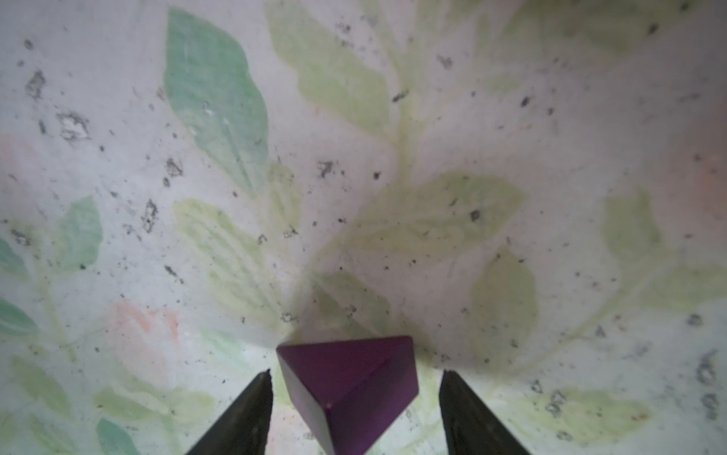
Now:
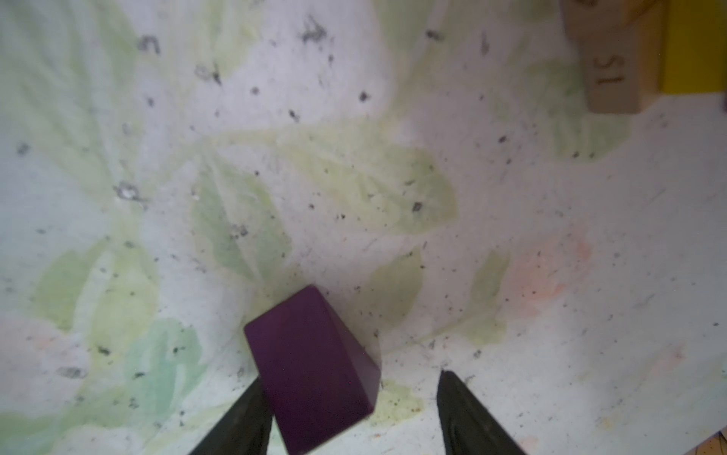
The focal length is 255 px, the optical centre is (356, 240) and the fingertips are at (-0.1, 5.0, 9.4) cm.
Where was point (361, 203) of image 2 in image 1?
[421, 243]
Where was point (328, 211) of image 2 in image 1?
[400, 263]
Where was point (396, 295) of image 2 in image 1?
[511, 300]
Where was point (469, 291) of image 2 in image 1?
[609, 254]
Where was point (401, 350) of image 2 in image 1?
[559, 351]
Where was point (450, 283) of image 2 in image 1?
[571, 258]
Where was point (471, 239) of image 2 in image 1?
[564, 204]
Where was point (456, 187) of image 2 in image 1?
[505, 174]
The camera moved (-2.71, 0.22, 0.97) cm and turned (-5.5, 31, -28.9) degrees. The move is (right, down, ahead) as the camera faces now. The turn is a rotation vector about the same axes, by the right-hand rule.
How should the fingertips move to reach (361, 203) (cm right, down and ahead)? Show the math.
Same point in image 1: (421, 243)
Lens distortion: small
Without the rotation = (421, 243) rotated by (5.5, -31, 28.9) degrees = (282, 215)
Parallax in x = 282 - 361 = -79 px
Pixels from centre = 282 - 356 = -74 px
Depth = (focal length * move right - pixels from centre * move ahead) / parallax = (255 * (-2.71) - (-74) * 0.97) / (-79) = (-691.05 - (-71.78)) / (-79) = -619.27 / (-79) = 7.8 cm
Right of the camera = (x - centre x) * depth / focal length = (361 - 356) * 7.8 / 255 = 0.2 cm
Down from the camera = (y - centre y) * depth / focal length = (203 - 240) * 7.8 / 255 = -1.1 cm
From the fingertips = (right, down, depth) - fingertips = (0.2, -1.1, 7.8) - (-0.1, 5.0, 9.4) = (0.3, -6.1, -1.6) cm
Between the fingers? no
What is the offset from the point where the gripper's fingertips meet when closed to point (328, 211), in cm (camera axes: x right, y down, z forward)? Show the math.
Same point in image 1: (400, 263)
Lens distortion: small
Without the rotation = (400, 263) rotated by (5.5, -31, 28.9) degrees = (252, 223)
Parallax in x = 252 - 328 = -76 px
Pixels from centre = 252 - 356 = -104 px
Depth = (focal length * move right - pixels from centre * move ahead) / parallax = (255 * (-2.71) - (-104) * 0.97) / (-76) = (-691.05 - (-100.88)) / (-76) = -590.17 / (-76) = 7.8 cm
Right of the camera = (x - centre x) * depth / focal length = (328 - 356) * 7.8 / 255 = -0.9 cm
Down from the camera = (y - centre y) * depth / focal length = (211 - 240) * 7.8 / 255 = -0.9 cm
From the fingertips = (right, down, depth) - fingertips = (-0.9, -0.9, 7.8) - (-0.1, 5.0, 9.4) = (-0.8, -5.9, -1.6) cm
Between the fingers? no
